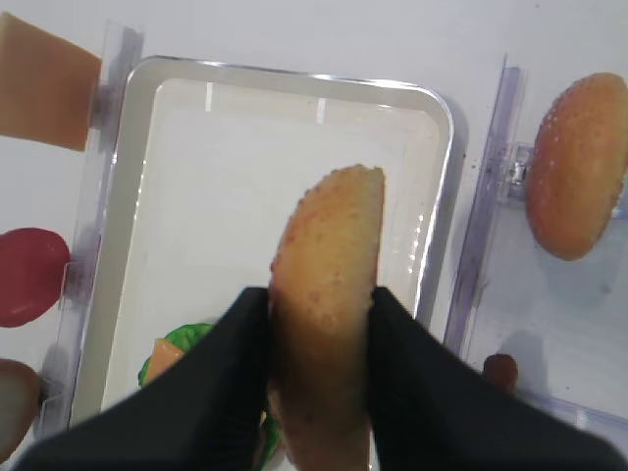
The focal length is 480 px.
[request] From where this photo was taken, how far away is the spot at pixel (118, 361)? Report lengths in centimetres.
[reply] 41.1 centimetres
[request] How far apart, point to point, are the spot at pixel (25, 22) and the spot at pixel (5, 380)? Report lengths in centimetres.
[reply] 27.5 centimetres
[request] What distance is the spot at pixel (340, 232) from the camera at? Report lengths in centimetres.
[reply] 10.1 centimetres
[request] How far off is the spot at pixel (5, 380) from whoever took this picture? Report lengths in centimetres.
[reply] 38.6 centimetres
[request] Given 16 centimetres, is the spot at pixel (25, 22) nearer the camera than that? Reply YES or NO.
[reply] NO
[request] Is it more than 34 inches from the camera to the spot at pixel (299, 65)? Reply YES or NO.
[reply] NO
